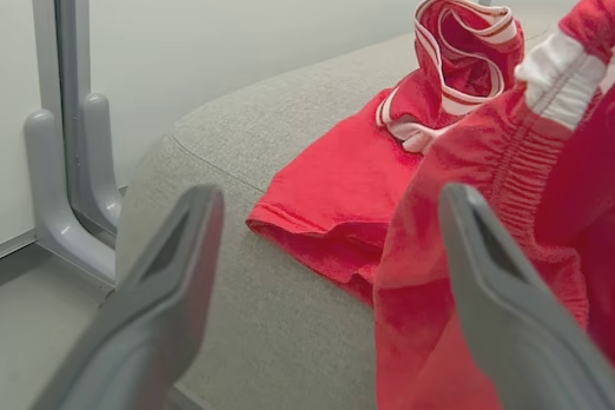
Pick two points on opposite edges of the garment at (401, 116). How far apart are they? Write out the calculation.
Real size ~ 22.6 cm
Opposite edges: (305, 264), (476, 3)
Apparent size = sqrt((476 - 305)**2 + (264 - 3)**2) = 312 px
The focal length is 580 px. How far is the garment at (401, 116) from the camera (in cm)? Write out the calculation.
Distance = focal length * real size / apparent size = 580 * 22.6 / 312 = 42.0 cm
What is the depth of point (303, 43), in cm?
111.7
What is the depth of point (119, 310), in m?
0.077
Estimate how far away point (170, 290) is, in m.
0.079
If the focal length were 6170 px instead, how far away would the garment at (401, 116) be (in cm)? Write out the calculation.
Distance = focal length * real size / apparent size = 6170 * 22.6 / 312 = 446.9 cm
